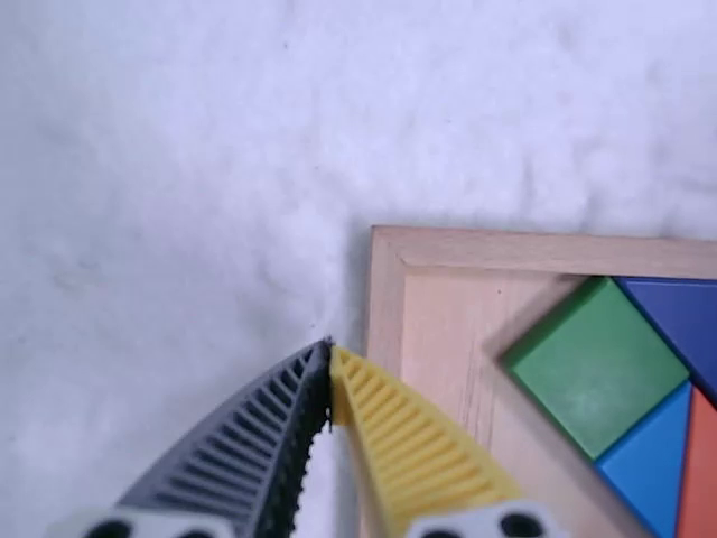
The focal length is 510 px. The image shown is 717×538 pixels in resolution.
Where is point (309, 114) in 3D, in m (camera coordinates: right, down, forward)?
(-0.009, -0.035, 0.119)

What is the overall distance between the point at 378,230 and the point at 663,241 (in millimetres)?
66

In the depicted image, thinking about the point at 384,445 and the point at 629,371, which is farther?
the point at 629,371

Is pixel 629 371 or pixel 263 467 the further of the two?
pixel 629 371

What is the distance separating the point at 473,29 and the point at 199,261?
8.4 cm

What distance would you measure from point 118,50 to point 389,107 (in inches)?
2.48

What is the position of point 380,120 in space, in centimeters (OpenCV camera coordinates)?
(0.8, -3.4, 12.0)

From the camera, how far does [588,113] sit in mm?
122

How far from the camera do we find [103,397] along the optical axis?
12.5 centimetres

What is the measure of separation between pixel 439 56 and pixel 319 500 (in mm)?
113

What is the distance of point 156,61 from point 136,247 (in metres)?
0.04

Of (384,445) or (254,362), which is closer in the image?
(384,445)

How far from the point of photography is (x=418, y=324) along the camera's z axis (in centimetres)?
12.2

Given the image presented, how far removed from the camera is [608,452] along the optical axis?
4.73 inches

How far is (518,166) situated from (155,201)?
0.09 meters

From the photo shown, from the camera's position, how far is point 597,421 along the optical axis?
120 millimetres

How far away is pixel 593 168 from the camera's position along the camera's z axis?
0.12 metres

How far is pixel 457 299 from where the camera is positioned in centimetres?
12.1

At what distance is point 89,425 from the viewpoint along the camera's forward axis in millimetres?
126

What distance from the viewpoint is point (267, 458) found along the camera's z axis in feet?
0.29

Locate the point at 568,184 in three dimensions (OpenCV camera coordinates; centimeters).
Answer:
(5.4, -1.9, 12.4)
